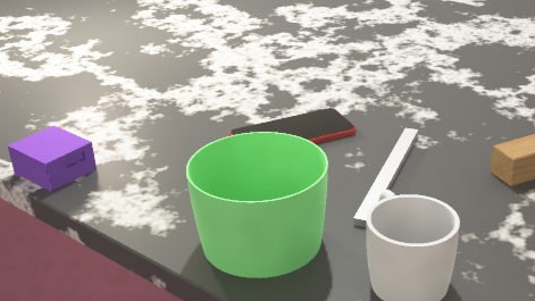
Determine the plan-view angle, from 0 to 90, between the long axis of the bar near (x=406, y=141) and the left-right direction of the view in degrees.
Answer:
67 deg.
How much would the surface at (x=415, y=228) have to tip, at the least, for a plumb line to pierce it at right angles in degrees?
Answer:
86 deg.
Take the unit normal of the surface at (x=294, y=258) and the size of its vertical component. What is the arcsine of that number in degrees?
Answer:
7 deg.
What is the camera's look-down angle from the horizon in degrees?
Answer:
29 deg.
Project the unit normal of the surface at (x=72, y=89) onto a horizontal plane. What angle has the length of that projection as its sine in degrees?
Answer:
0 deg.
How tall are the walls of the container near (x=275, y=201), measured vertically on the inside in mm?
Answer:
82 mm.
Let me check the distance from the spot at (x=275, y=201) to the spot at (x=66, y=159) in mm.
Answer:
305 mm.
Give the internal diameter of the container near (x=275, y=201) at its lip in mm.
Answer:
126 mm.
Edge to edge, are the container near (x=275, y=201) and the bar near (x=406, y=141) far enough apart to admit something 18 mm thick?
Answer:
Yes.
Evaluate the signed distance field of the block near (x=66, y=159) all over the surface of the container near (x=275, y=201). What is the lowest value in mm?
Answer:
184 mm.
